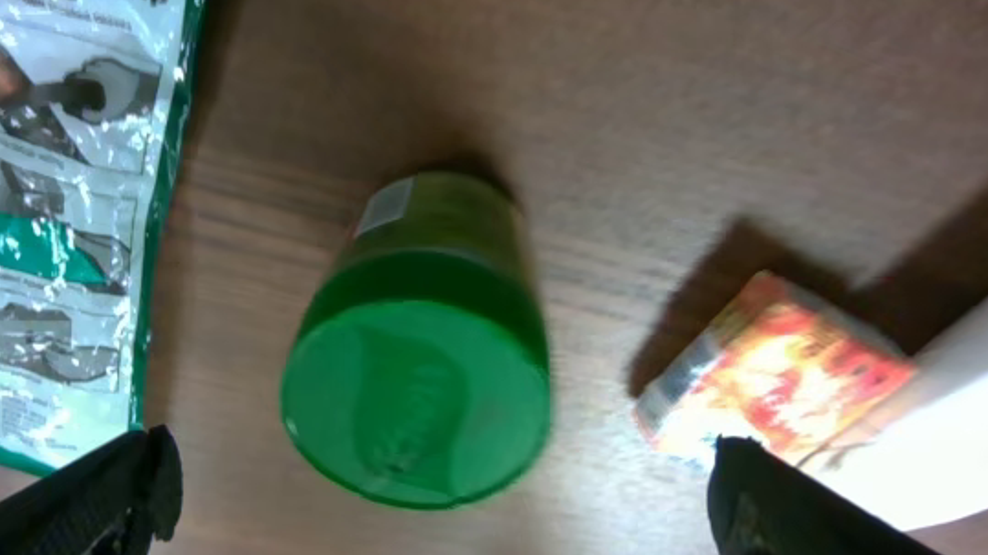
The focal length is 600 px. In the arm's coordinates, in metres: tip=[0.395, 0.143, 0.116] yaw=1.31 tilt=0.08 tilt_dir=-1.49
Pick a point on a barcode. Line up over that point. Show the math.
Barcode: at (385, 209)
Spot straight below the gripper: (441, 340)
Gap right in the image: about -0.019 m
Gap up in the image: about 0.008 m
Image right, in the arm's axes = (cos(yaw), sin(yaw)) = (cos(1.31), sin(1.31)) = (0.258, 0.966)
Image up, in the arm's axes = (-sin(yaw), cos(yaw)) = (-0.966, 0.258)
Move = gap right * image right + gap up * image up = -0.019 * (0.258, 0.966) + 0.008 * (-0.966, 0.258) = (-0.013, -0.016) m
Target = tip + move = (0.395, 0.143) + (-0.013, -0.016) = (0.382, 0.127) m
Length of the move = sqrt((-0.013)^2 + (-0.016)^2) = 0.021 m
Lined up already (within 0.02 m)? 0.021 >= 0.02, so no
